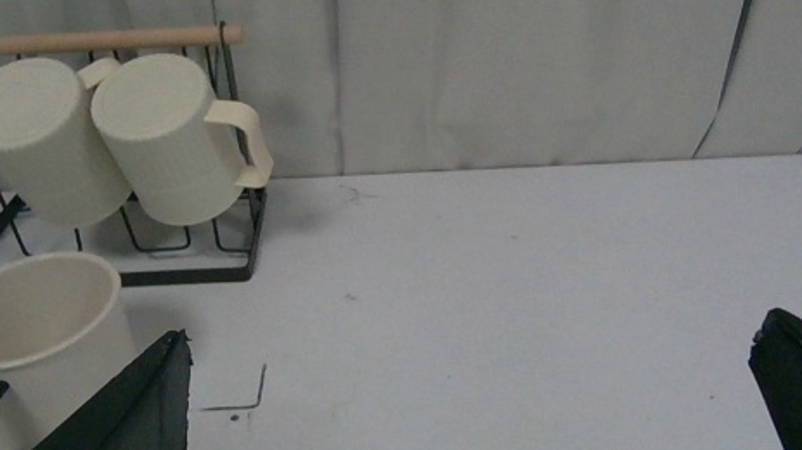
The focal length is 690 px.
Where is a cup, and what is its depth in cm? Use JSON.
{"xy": [163, 123], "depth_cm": 42.2}
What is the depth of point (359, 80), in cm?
58.7
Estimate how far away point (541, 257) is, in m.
0.547
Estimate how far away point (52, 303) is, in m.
0.415
